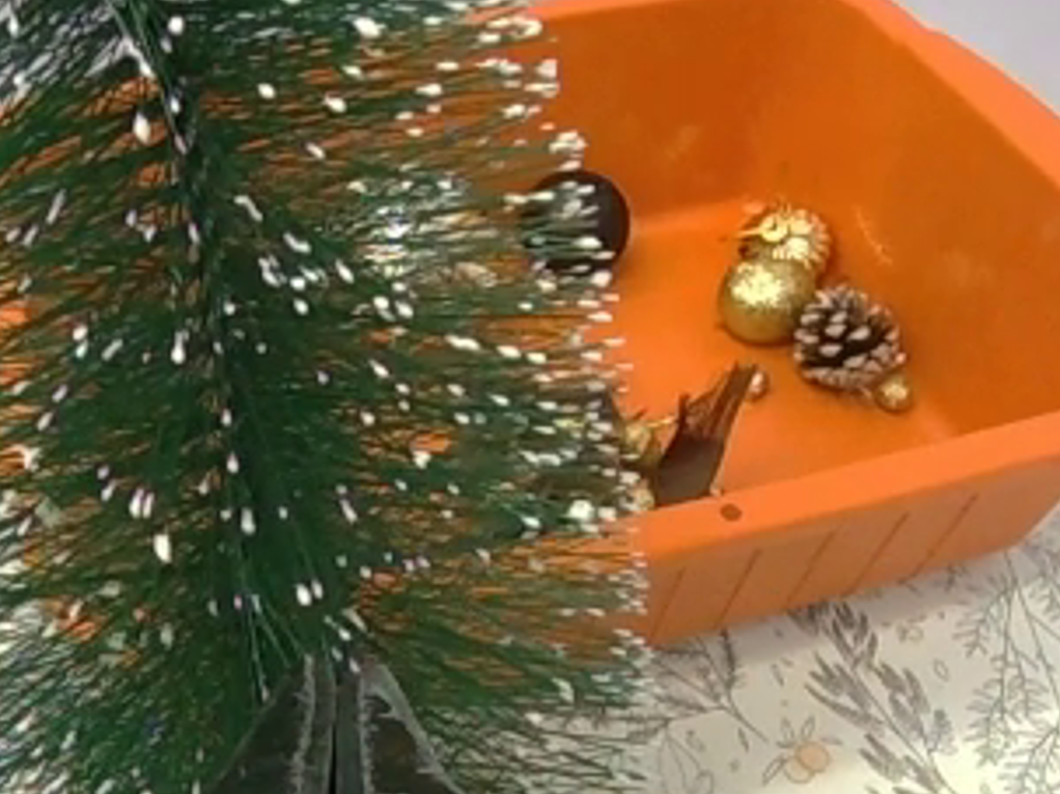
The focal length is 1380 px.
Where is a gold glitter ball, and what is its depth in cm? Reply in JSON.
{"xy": [764, 292], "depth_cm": 55.2}
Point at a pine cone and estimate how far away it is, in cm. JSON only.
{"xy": [848, 351], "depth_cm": 52.9}
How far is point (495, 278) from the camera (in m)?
0.14
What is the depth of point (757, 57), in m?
0.58
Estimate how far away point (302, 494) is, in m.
0.14
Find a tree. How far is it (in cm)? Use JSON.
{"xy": [257, 397], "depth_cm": 14.1}
